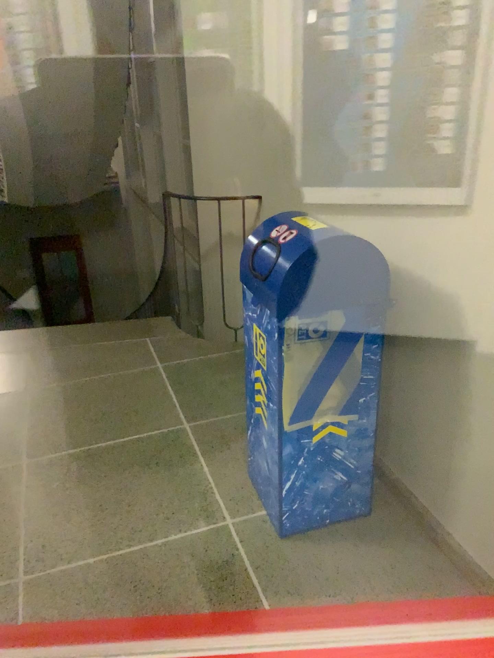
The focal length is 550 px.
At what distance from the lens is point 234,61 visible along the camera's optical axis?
3.21 metres

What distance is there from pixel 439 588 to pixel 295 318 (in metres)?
1.05

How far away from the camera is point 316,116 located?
7.58ft

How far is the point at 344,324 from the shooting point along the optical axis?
1.70m

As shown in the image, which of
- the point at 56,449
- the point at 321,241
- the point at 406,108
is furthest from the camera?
the point at 56,449

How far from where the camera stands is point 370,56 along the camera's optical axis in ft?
6.16

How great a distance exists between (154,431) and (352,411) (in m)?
1.00

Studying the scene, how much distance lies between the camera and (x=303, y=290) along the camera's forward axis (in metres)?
1.12

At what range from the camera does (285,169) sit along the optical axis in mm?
855

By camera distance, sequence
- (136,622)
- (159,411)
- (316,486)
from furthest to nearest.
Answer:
(316,486)
(159,411)
(136,622)

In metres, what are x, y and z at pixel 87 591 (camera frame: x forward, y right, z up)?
(1.72, -0.50, -0.84)

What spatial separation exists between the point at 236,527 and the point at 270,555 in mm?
157

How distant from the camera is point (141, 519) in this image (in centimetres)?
163

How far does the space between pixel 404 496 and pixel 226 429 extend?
139 cm

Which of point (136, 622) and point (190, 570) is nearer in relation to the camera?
point (136, 622)

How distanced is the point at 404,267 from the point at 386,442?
70 cm

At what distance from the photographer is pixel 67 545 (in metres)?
1.90

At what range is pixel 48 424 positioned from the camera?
260 centimetres

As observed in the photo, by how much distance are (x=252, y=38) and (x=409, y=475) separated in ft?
7.65

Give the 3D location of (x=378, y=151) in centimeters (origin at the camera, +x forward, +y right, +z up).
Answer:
(193, 47, 60)

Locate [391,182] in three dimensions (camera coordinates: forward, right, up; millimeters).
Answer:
(1892, 501, 482)

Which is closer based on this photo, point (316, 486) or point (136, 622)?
point (136, 622)

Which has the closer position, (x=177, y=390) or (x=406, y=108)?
(x=177, y=390)
